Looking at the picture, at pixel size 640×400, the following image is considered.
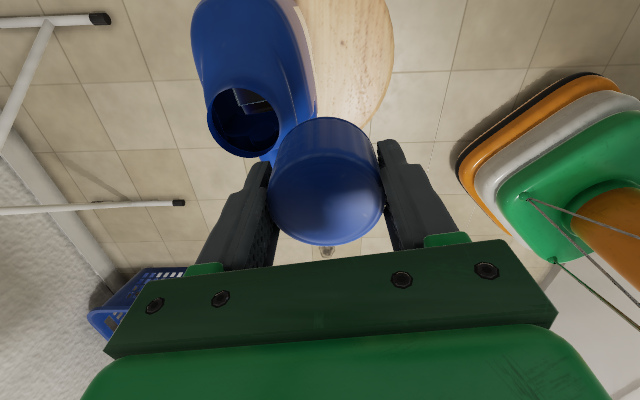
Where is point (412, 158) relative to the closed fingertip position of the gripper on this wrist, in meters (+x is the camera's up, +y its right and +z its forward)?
(0.137, 0.337, 0.834)

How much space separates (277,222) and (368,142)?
6.2cm

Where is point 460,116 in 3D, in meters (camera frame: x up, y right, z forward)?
(0.278, 0.469, 0.894)

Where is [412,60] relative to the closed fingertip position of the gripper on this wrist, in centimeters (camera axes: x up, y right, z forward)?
(39.9, 27.1, 64.4)

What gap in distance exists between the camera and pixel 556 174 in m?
0.678

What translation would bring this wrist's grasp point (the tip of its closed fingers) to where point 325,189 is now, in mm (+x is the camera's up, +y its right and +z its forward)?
(-11, -1, -32)

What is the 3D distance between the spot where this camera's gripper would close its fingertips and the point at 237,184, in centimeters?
96.7

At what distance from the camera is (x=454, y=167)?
100.8cm

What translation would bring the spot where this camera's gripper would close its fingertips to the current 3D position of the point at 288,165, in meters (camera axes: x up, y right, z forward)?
(-0.001, -0.017, -0.039)

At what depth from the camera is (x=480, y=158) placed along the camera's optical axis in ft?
2.748

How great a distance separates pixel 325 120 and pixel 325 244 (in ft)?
0.211

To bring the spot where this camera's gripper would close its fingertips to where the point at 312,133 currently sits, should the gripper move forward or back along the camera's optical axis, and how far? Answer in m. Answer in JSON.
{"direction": "back", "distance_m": 0.027}

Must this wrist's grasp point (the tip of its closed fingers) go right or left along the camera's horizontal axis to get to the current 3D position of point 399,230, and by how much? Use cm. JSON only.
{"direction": "right", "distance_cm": 2.3}

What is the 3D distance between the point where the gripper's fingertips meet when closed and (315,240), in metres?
0.039

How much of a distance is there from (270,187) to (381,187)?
0.163 ft

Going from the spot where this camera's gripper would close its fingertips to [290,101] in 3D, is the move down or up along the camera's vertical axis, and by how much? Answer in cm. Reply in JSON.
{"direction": "up", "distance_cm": 6.1}

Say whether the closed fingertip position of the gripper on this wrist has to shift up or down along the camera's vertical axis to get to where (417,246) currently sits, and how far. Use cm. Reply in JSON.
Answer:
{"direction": "down", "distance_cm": 3.0}

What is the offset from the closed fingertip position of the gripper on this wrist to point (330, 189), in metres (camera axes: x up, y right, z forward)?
(-0.011, 0.001, -0.032)

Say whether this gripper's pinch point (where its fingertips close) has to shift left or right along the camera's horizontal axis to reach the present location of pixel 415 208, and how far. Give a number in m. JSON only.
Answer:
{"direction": "right", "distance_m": 0.029}

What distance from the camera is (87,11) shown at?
0.733 metres
